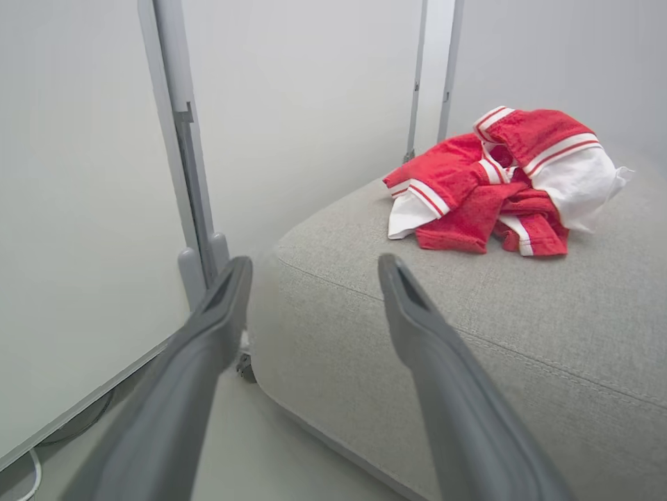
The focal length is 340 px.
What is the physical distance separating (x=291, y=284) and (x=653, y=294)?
1.193 ft

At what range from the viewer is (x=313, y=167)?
944 mm

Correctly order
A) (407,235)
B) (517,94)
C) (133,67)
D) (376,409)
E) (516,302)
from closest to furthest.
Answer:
(516,302)
(376,409)
(407,235)
(133,67)
(517,94)

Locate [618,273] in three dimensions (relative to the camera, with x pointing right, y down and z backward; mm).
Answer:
(284, 23, -337)

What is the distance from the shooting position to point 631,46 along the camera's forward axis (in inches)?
36.14

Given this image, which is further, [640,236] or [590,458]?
[640,236]

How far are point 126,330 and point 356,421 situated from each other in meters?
0.434

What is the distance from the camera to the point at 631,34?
0.909 metres

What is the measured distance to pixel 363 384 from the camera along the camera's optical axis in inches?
14.62

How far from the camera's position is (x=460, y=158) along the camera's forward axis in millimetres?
423

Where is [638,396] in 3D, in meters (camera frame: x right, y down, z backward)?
(0.227, 0.109, -0.250)

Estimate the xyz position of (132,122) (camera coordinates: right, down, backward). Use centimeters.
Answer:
(-30.8, -19.6, -49.9)

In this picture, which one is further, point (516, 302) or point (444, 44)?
point (444, 44)

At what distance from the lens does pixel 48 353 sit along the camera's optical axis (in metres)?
0.477

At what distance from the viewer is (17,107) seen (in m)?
0.376

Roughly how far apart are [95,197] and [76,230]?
0.182ft

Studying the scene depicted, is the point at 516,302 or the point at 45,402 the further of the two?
the point at 45,402

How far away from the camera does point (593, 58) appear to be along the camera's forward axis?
985mm

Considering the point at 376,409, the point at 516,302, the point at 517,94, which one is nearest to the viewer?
the point at 516,302

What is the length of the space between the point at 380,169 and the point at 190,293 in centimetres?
89.4

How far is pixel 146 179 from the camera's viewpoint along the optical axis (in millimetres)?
541

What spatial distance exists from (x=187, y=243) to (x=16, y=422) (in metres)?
0.368

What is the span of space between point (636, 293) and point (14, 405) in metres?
0.768
